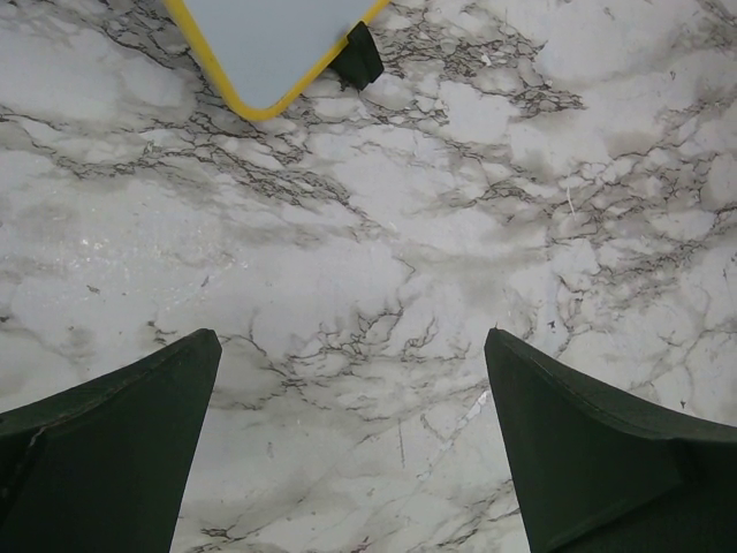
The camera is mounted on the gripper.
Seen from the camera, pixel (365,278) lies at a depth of 28.4 cm.
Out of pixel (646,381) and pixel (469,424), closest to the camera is pixel (469,424).
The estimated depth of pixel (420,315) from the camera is 29.7 cm.
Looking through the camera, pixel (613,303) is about 35.2 cm away.
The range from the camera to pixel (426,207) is 30.0 cm.
